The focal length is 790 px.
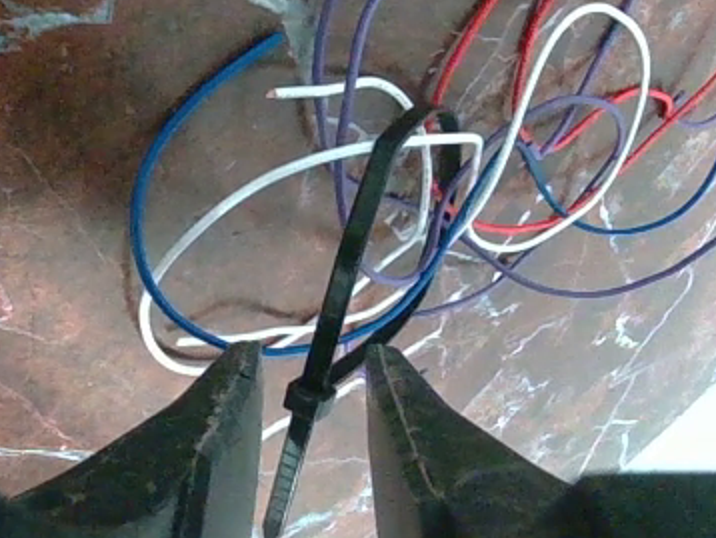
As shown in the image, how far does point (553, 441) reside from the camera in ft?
1.39

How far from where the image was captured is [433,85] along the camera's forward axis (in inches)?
6.74

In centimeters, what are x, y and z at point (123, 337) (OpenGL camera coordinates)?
(-4.9, -1.4, -16.3)

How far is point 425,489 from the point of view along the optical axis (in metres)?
0.08

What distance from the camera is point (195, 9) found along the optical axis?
0.12 m

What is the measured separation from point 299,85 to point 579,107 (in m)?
0.10

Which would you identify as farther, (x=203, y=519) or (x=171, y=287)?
(x=171, y=287)

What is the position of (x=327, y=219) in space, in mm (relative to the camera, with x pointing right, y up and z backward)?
(-7, 11, -179)

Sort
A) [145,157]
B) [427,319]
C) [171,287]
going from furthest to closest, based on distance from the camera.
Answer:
[427,319], [171,287], [145,157]

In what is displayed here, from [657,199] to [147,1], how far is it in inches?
8.79

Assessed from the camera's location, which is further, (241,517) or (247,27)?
(247,27)

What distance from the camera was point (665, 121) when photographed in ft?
0.82

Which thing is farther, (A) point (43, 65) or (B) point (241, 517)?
(A) point (43, 65)

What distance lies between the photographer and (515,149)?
21.0 centimetres

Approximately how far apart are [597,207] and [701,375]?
32.6 centimetres

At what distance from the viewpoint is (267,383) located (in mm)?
209

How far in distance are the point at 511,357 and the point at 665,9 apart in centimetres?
14.2

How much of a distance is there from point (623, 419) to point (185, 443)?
43.6 centimetres

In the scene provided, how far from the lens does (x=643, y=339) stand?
15.72 inches

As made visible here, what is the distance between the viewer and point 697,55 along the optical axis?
0.777 feet

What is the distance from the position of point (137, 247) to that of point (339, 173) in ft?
0.14

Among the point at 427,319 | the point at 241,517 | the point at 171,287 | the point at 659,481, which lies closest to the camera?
the point at 659,481

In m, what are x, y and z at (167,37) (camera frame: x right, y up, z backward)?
(-0.030, 0.037, -0.123)
